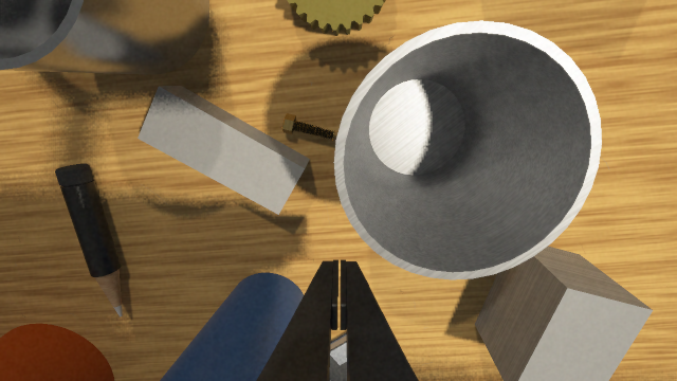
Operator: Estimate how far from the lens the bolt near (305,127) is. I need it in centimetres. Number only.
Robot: 19
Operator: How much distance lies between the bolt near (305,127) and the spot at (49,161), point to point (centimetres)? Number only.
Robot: 16
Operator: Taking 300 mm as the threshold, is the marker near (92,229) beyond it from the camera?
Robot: No.
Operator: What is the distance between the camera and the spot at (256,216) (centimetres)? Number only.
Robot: 22
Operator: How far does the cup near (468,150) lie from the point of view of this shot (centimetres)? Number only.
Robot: 19
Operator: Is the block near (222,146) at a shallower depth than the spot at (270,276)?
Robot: Yes.
